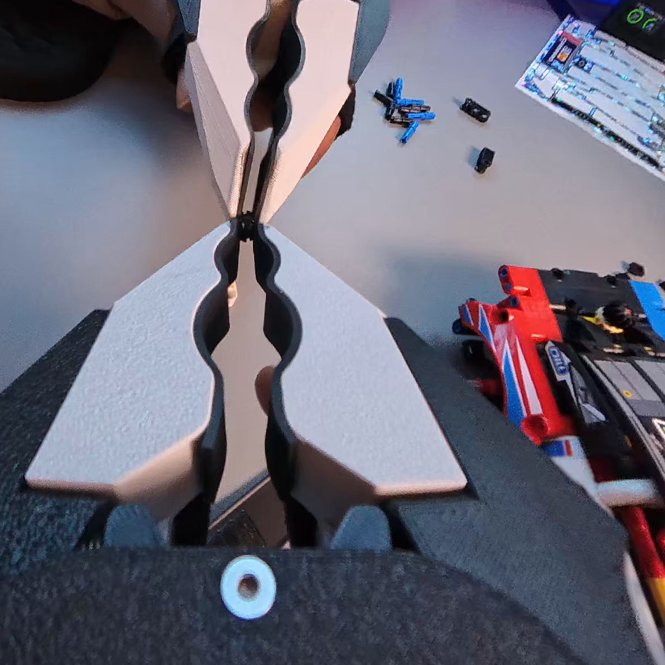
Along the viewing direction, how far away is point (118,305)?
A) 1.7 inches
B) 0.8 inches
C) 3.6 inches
C)
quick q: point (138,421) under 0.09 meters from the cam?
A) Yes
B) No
A)
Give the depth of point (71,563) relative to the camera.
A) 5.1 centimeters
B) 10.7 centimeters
A)
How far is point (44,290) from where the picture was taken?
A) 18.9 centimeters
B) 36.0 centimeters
A)
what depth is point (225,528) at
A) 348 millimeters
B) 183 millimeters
B)
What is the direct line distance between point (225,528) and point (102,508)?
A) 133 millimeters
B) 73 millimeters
A)
